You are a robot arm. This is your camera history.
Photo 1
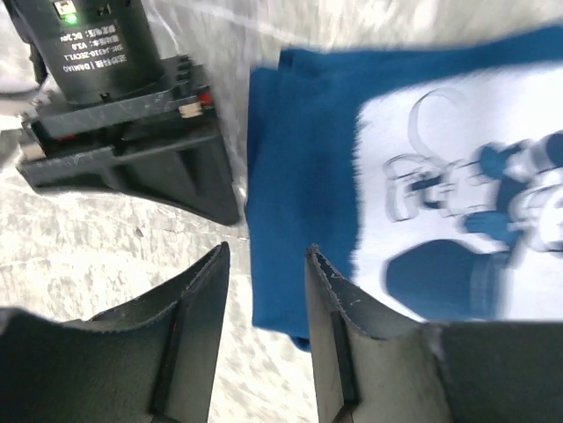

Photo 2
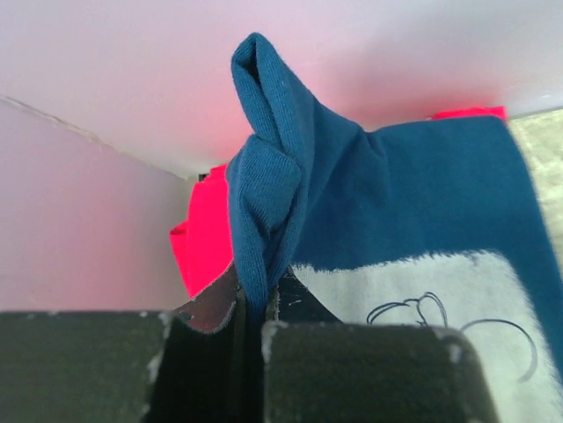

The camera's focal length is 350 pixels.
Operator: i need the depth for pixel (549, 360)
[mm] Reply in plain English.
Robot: It's 176 mm away.
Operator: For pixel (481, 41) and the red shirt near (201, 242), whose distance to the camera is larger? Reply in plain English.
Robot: The red shirt near (201, 242) lies farther out.
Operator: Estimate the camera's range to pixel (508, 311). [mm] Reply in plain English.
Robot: Depth: 186 mm.
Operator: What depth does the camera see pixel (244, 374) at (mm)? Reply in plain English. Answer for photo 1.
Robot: Somewhere near 314 mm.
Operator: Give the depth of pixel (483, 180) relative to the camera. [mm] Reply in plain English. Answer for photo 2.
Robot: It's roughly 207 mm from the lens.
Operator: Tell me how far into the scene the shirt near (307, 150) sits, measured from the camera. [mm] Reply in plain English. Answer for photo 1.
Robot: Looks like 270 mm.
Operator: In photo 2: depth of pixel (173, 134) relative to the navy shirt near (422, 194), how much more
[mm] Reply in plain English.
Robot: Roughly 74 mm.
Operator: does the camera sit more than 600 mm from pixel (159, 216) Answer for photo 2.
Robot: no
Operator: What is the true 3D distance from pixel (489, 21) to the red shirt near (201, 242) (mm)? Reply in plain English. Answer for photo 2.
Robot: About 244 mm apart.
